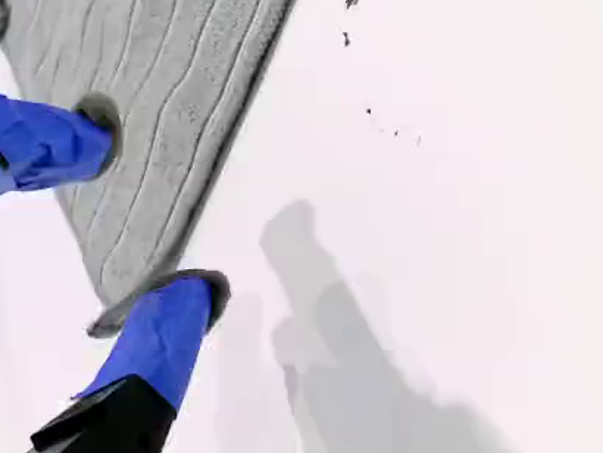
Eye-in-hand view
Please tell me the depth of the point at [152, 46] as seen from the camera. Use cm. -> 21 cm
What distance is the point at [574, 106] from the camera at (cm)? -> 10 cm
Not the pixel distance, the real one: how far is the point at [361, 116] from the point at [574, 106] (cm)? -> 4 cm
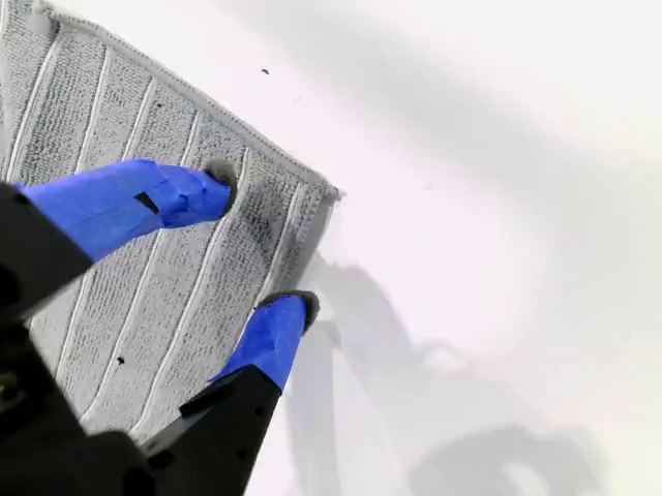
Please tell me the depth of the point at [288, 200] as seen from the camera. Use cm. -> 16 cm
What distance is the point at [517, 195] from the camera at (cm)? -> 14 cm
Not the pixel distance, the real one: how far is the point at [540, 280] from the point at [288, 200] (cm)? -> 8 cm
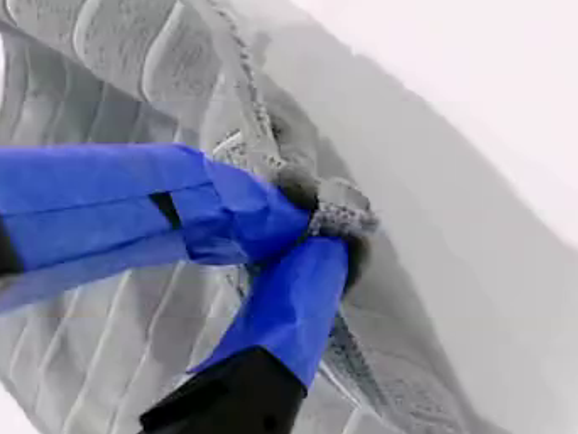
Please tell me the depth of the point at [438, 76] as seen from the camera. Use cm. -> 21 cm
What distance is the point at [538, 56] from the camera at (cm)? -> 19 cm
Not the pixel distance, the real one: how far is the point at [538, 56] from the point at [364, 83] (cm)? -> 5 cm
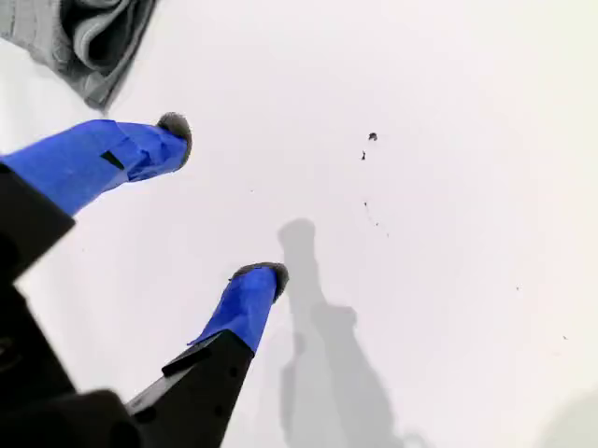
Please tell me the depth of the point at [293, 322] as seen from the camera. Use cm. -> 19 cm
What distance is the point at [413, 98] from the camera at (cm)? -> 17 cm
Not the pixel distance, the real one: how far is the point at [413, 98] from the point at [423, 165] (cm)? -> 3 cm
